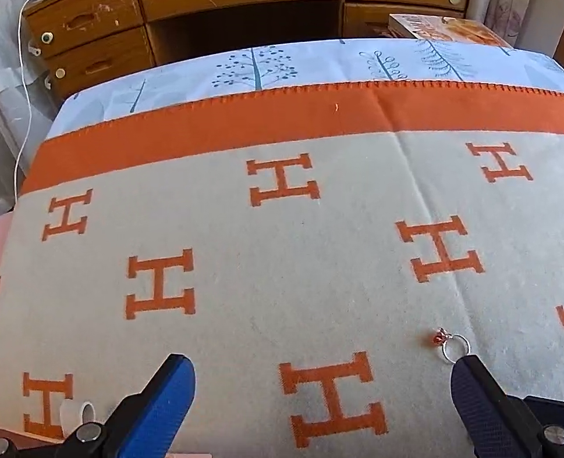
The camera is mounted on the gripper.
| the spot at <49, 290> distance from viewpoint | 213 mm |
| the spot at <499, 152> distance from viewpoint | 251 mm |
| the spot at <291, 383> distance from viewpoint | 168 mm |
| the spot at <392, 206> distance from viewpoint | 225 mm |
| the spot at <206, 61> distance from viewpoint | 369 mm |
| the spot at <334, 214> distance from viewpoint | 226 mm |
